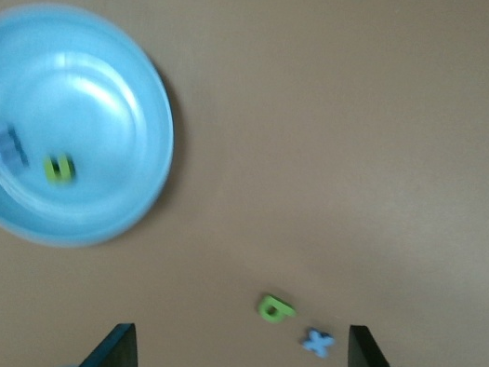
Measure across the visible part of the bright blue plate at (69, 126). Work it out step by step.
Actual size ≈ 20.3 cm
Edge pixels: (68, 6), (68, 245)
Size in pixels = 245 - 6 = 239 px
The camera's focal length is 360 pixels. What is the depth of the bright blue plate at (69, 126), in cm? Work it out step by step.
Depth = focal length · actual size / size in pixels = 360 · 20.3 / 239 = 30.6 cm
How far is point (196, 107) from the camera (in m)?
0.34
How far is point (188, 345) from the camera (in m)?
0.37
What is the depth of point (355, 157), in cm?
35.1
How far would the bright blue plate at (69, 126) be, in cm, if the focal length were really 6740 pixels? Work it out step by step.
Depth = focal length · actual size / size in pixels = 6740 · 20.3 / 239 = 572.5 cm
